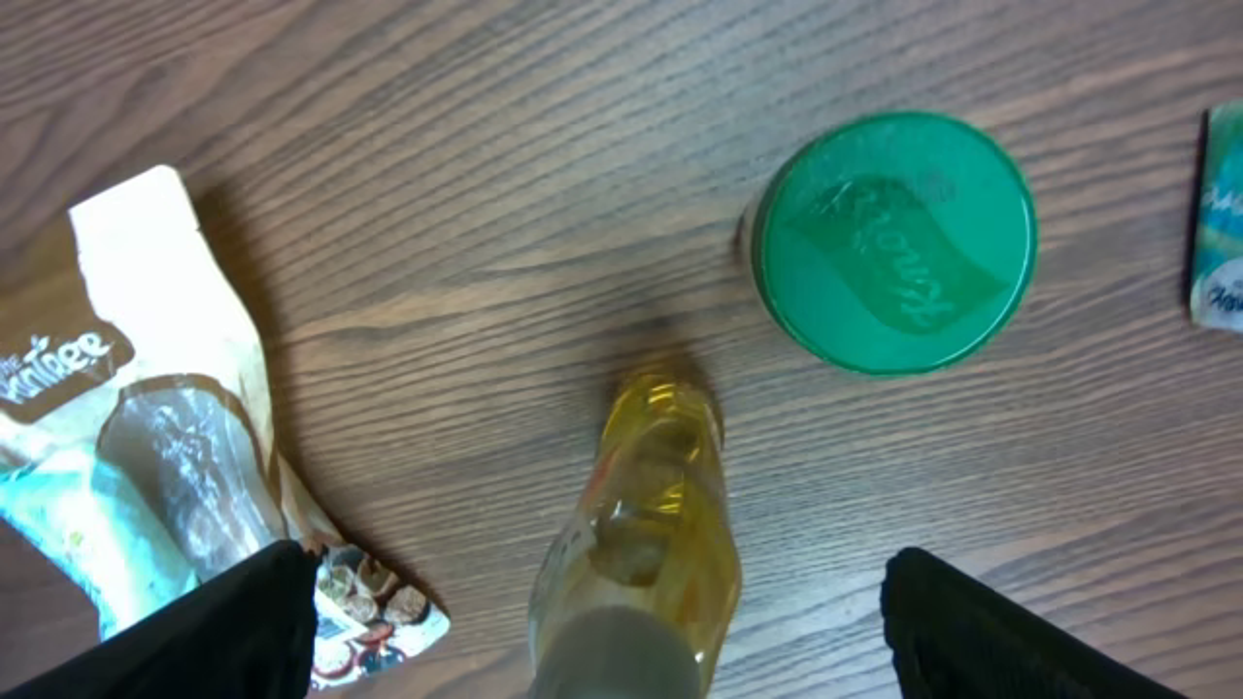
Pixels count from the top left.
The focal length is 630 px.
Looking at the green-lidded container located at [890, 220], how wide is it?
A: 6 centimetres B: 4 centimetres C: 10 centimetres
A
